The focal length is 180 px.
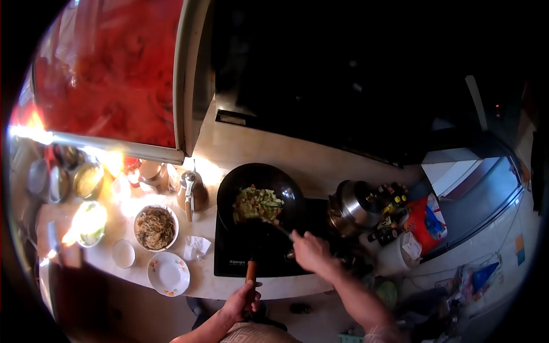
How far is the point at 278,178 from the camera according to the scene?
0.648 metres

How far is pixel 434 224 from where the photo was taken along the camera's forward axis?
60.1 cm

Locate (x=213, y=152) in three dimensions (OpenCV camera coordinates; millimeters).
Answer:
(-273, -80, 704)

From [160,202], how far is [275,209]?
0.511 metres

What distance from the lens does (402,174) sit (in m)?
0.875

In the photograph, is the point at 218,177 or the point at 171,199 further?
the point at 218,177

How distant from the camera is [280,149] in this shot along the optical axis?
2.349ft

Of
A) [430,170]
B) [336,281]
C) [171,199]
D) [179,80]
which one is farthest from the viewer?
[171,199]

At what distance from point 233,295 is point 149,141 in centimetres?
40.4

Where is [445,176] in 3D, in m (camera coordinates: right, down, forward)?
(0.648, 0.021, 0.449)

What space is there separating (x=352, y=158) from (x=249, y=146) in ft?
1.777

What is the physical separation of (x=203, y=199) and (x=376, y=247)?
889 millimetres

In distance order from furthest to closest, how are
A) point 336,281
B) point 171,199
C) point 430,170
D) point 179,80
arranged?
1. point 171,199
2. point 430,170
3. point 336,281
4. point 179,80

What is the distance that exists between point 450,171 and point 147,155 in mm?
891

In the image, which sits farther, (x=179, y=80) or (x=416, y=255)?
(x=416, y=255)

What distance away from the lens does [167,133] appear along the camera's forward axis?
186 mm

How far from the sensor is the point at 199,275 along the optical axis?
1.724 feet

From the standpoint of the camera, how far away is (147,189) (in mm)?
580

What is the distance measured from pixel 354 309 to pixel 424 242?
633 mm

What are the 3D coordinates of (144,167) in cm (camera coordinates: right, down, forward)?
(-52.9, -1.6, 54.8)

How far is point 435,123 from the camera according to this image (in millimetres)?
512

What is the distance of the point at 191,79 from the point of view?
15.6 cm

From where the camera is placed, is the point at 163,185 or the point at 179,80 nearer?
the point at 179,80
